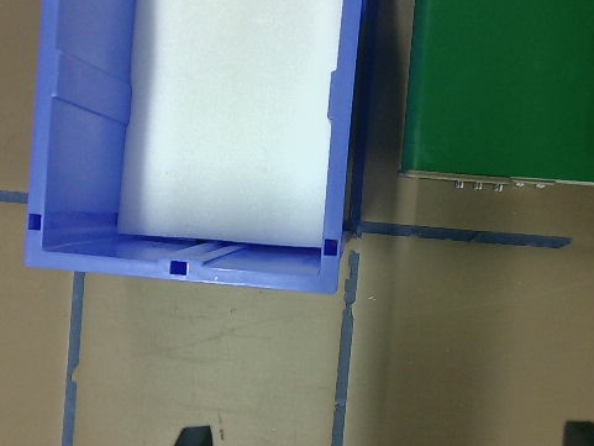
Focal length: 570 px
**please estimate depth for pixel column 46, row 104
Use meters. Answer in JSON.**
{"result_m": 0.375}

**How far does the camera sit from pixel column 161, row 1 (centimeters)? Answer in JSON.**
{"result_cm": 47.2}

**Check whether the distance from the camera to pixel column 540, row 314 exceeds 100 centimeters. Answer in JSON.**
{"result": false}

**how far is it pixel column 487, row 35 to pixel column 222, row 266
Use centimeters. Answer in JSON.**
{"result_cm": 24.7}

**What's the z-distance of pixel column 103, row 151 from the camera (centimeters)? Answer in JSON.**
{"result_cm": 44.3}

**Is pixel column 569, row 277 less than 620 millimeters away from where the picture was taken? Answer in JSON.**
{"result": true}

